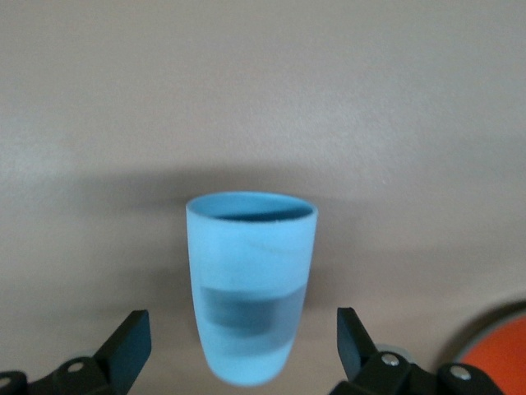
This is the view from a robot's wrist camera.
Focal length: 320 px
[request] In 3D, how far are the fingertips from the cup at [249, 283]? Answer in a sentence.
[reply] The distance separating the cup at [249, 283] from the fingertips is 1.6cm.
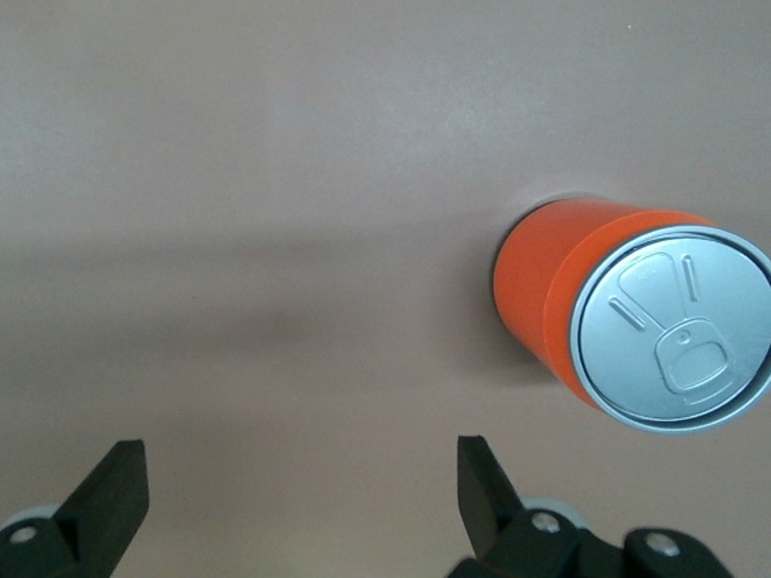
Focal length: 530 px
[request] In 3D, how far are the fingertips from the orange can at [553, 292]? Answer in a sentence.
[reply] The distance separating the orange can at [553, 292] from the fingertips is 33.2cm.
